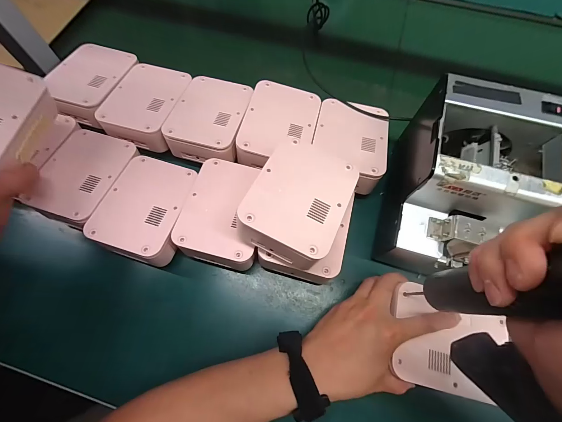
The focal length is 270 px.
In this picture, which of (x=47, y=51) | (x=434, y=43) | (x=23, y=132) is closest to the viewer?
(x=23, y=132)

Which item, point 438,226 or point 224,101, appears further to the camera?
point 224,101

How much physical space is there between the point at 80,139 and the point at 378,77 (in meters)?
0.490

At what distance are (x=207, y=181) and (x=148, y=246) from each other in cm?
10.5

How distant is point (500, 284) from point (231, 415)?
229 millimetres

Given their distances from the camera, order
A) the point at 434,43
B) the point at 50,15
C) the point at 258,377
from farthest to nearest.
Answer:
the point at 434,43, the point at 50,15, the point at 258,377

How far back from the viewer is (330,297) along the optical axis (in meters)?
0.353

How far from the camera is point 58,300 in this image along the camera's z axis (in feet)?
1.258

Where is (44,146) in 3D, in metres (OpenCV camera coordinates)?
(-0.308, -0.084, 0.355)

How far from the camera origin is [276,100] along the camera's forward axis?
391 millimetres

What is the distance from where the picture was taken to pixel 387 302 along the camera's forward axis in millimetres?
291

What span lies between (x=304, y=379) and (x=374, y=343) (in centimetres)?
7.2

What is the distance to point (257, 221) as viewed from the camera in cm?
26.4

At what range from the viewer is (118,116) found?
37.2cm

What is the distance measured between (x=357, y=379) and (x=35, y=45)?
64.4 cm

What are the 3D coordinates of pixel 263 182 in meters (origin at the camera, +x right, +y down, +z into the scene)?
(-0.018, -0.029, 0.283)

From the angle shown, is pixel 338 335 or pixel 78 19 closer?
pixel 338 335

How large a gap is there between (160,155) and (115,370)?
1.378 feet

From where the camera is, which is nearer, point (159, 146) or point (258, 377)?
point (258, 377)

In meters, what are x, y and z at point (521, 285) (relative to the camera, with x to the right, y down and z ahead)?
(0.122, 0.038, 0.139)

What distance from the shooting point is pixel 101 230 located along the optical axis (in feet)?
1.046

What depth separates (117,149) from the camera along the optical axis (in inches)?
14.48

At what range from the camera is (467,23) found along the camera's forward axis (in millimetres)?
689
